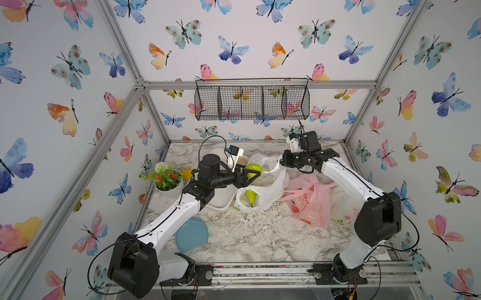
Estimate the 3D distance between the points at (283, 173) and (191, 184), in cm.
38.9
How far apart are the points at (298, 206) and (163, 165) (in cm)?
66.2
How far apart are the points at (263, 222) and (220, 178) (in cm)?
37.6
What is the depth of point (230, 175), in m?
0.67
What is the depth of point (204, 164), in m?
0.59
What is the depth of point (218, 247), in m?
0.83
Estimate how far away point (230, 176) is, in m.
0.67
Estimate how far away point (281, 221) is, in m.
0.90
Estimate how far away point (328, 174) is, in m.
0.60
